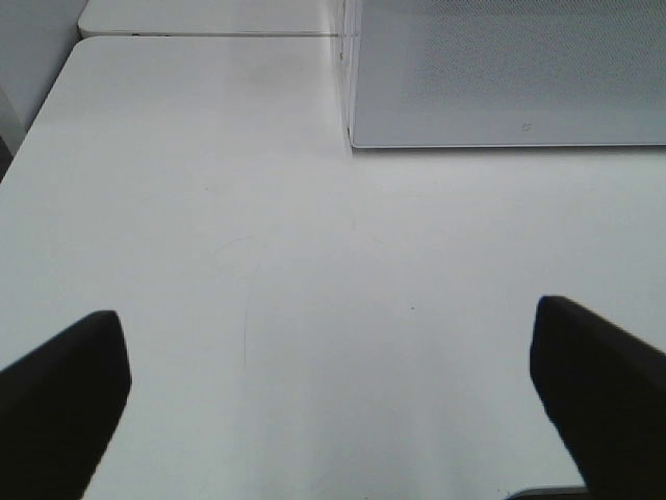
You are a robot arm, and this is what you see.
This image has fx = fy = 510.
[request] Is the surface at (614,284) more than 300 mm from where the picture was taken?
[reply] Yes.
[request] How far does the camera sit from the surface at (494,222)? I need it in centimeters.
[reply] 47.7 cm.
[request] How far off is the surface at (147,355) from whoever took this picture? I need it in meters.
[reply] 0.386 m.
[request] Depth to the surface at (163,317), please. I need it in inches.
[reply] 16.1 in.
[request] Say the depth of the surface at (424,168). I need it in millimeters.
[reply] 524 mm.
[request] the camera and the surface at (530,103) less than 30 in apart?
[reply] Yes.
